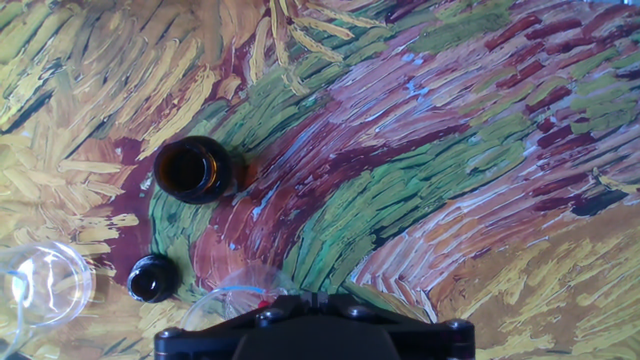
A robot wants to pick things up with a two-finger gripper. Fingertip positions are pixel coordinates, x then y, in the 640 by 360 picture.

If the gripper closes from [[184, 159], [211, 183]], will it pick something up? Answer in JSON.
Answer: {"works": false, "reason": "too_narrow"}

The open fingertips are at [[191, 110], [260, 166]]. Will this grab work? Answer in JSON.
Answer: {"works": false, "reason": "slips"}

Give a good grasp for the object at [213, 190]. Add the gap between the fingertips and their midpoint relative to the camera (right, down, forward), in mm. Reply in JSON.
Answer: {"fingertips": [[195, 217], [205, 123]], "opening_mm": 74, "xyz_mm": [-97, -4, 357]}

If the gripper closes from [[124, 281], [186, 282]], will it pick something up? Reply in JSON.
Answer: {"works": true}

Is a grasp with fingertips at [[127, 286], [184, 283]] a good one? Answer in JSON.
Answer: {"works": true}

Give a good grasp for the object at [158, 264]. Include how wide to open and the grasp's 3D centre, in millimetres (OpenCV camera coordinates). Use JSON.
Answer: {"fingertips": [[151, 246], [155, 312]], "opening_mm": 60, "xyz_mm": [-157, 95, 419]}

